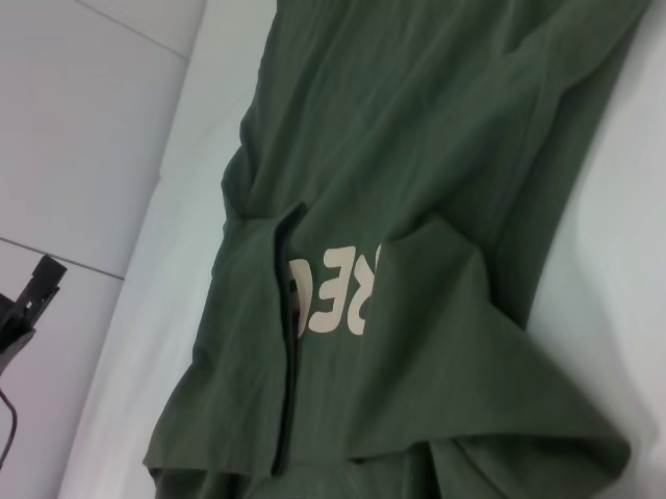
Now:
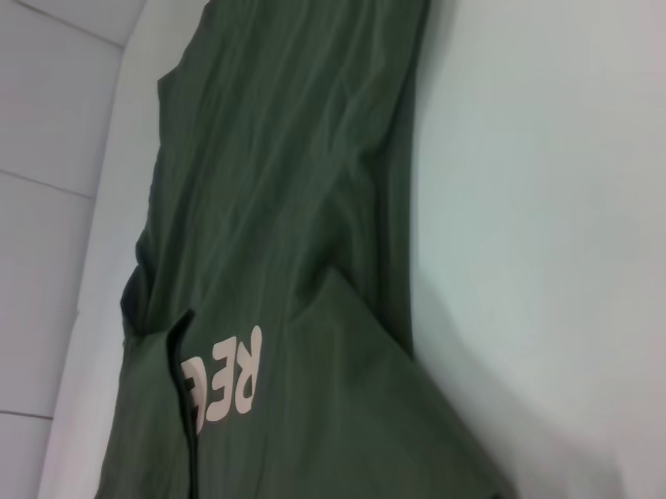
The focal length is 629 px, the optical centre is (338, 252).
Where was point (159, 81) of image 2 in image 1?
out of view
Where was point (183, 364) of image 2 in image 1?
[290, 262]
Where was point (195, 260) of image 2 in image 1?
[310, 152]
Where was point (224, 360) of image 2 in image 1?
[337, 269]
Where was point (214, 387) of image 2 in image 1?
[322, 296]
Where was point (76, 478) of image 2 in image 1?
[146, 345]
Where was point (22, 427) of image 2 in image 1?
[94, 282]
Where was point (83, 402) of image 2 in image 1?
[160, 271]
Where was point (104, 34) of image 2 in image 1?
out of view
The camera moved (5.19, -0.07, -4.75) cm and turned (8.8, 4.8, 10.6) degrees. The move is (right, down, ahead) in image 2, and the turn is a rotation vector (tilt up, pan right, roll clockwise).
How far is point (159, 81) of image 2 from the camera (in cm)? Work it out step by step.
Same point in image 1: out of view, so can't triangulate
Estimated depth ~ 83.7 cm
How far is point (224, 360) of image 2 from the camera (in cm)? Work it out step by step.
Same point in image 1: (337, 269)
Lens distortion: small
Corrected for the turn = (337, 269) rotated by (-8.8, -4.8, -10.6) degrees = (296, 371)
Shift in x = 296 - 224 = 72 px
Pixels from centre = 296 - 338 = -42 px
Depth = (focal length * move right - pixels from centre * move ahead) / shift = (629 * 5.19 - (-42) * (-4.75)) / 72 = (3264.51 - 199.5) / 72 = 3065.01 / 72 = 42.6 cm
